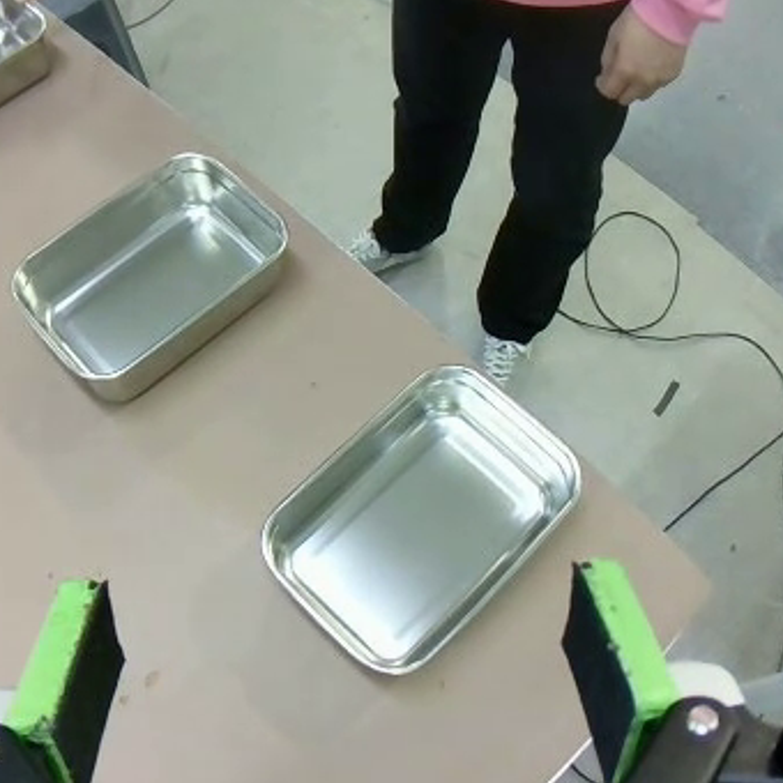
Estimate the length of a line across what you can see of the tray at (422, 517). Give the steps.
Actual size: about 13.2 cm
Edge pixels: (349, 442), (495, 589)
Size in pixels = sqrt((495 - 349)^2 + (589 - 442)^2) = 207 px
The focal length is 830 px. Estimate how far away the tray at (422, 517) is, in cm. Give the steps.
Depth = focal length * actual size / size in pixels = 830 * 13.2 / 207 = 52.9 cm
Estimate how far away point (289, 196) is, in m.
1.850
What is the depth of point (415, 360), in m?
0.603
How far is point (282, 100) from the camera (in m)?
2.002
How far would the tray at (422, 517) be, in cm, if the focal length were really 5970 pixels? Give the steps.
Depth = focal length * actual size / size in pixels = 5970 * 13.2 / 207 = 380.7 cm
